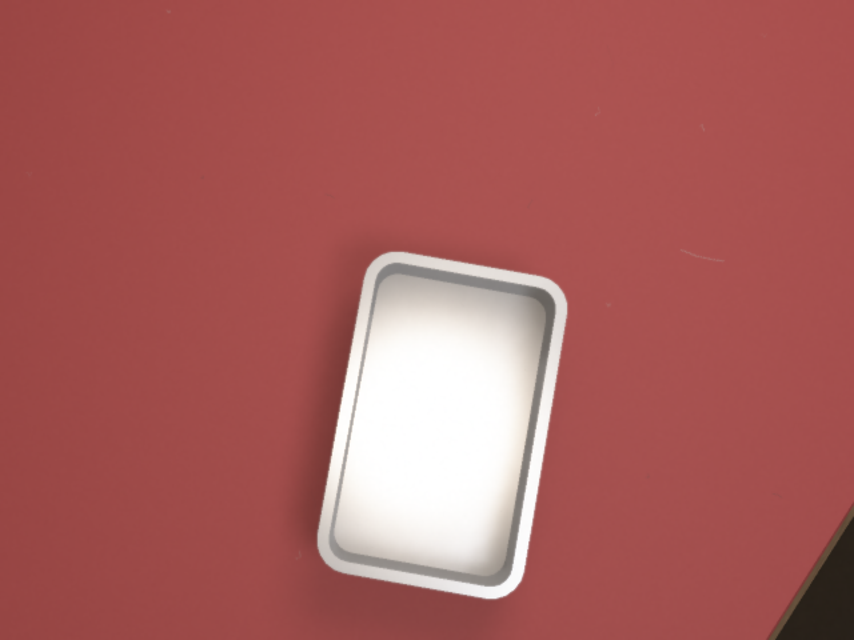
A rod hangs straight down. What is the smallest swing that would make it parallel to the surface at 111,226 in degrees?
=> 90 degrees
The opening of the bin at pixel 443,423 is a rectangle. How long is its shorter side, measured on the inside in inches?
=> 4 in
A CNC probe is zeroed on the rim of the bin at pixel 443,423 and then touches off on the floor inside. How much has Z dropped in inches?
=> 2 in
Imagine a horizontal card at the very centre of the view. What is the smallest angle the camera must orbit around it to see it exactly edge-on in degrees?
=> 85 degrees
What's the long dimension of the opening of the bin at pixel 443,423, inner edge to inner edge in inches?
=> 7 in
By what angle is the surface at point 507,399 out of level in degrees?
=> 0 degrees
